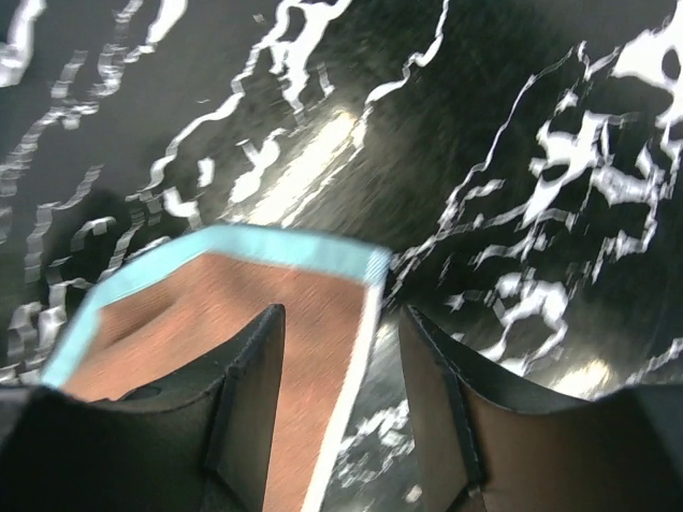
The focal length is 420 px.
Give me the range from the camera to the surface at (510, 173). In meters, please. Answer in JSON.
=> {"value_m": 0.143}
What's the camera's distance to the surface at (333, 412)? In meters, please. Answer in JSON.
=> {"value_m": 0.183}
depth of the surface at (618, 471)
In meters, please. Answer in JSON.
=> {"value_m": 0.037}
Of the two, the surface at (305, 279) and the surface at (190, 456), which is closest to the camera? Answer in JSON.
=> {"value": "surface at (190, 456)"}
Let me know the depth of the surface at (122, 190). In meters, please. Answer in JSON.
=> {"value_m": 0.193}
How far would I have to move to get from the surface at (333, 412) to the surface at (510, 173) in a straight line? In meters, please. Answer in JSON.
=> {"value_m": 0.121}
